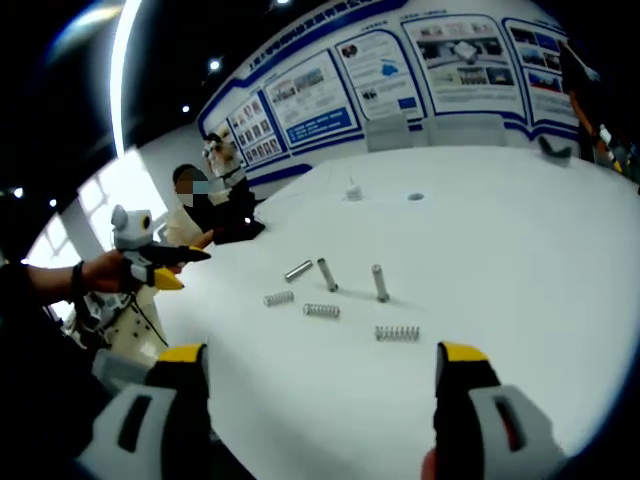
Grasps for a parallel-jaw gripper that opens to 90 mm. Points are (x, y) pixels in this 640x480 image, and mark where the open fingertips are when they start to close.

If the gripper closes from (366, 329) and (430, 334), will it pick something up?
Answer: Yes

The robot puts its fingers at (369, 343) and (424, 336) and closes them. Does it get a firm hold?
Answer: No

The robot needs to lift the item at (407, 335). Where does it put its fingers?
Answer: [[366, 332], [429, 335]]

